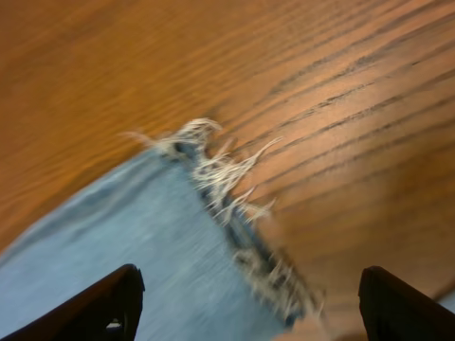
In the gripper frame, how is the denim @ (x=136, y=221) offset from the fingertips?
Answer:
Left by 3.0 inches, down by 1.7 inches and forward by 3.8 inches.
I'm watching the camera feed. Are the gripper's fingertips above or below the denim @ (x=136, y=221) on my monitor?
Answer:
Below.
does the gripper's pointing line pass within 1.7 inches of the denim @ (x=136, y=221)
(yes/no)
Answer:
No.
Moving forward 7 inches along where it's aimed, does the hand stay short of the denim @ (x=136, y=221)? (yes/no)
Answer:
No.
